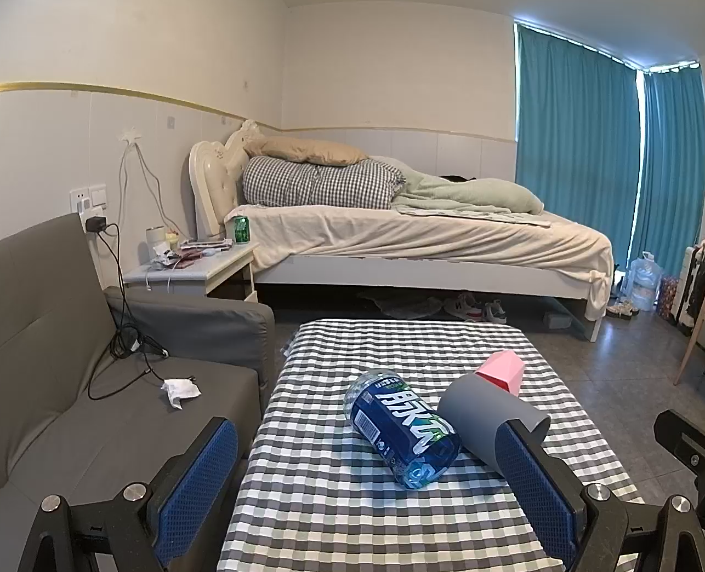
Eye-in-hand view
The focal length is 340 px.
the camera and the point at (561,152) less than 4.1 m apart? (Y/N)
Y.

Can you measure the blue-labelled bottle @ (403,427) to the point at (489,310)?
1.57 m.

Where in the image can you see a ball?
Not in frame.

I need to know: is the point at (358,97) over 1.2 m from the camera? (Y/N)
Y.

